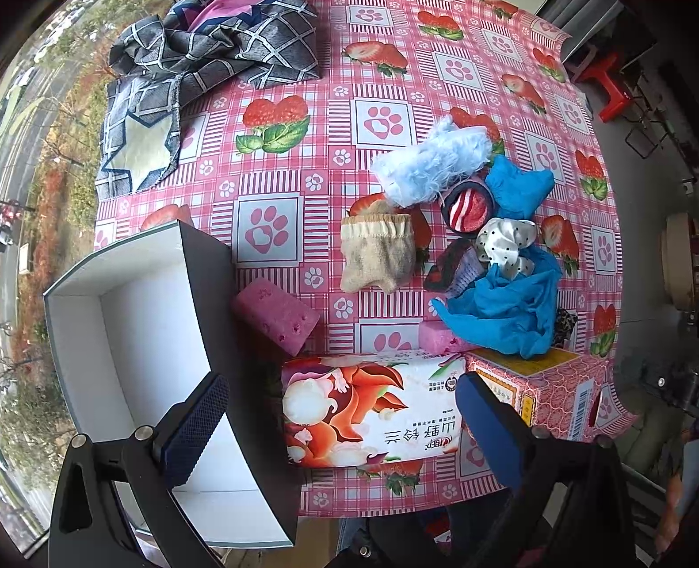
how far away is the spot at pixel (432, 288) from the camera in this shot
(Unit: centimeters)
About 22.6 cm
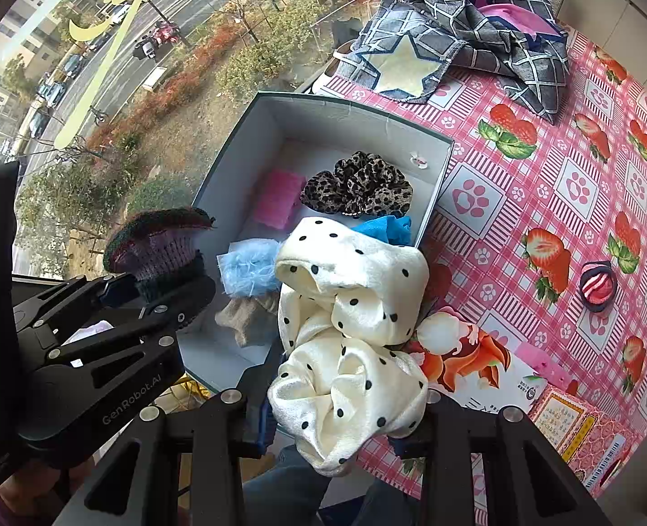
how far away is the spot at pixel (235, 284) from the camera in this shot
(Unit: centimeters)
About 24.8 cm
